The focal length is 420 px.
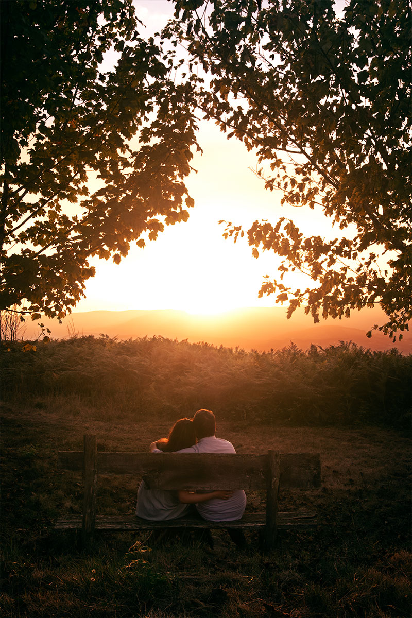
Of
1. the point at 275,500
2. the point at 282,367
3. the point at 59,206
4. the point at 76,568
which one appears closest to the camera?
the point at 76,568

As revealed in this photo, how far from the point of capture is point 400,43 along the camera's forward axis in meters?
6.18

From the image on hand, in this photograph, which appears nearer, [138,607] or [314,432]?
[138,607]

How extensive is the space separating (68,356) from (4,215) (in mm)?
10279

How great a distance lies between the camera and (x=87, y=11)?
6375 millimetres

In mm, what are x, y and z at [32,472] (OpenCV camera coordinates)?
(-3343, 3154, 8109)

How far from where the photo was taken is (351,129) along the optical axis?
20.7ft

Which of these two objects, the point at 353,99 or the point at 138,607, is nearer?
the point at 138,607

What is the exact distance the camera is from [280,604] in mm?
3729

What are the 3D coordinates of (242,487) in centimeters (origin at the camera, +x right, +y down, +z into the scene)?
(44, 215, 506)

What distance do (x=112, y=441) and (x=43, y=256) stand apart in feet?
20.6

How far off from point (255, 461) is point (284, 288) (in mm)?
3240

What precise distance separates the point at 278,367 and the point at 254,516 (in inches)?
382

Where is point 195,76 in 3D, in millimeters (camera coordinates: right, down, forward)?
(-182, -4197, 7605)

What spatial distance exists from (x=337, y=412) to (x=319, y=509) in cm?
728

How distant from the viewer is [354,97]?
621 centimetres

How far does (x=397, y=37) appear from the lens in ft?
20.3

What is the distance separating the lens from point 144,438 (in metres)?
11.6

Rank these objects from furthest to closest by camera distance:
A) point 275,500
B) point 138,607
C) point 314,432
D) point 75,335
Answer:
point 75,335
point 314,432
point 275,500
point 138,607

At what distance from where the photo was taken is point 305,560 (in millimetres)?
4766

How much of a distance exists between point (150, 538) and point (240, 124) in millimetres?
6924

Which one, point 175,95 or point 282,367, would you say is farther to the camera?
point 282,367

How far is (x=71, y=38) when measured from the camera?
22.6 ft
